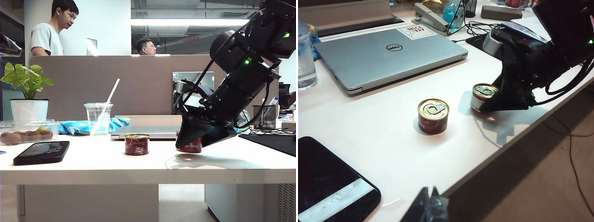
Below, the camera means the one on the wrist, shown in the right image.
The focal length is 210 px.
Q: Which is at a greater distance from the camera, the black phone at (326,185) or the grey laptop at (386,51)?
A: the grey laptop
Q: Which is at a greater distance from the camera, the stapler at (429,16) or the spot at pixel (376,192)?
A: the stapler at (429,16)
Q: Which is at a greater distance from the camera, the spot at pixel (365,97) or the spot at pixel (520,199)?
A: the spot at pixel (520,199)
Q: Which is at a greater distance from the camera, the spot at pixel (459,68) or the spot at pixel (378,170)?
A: the spot at pixel (459,68)
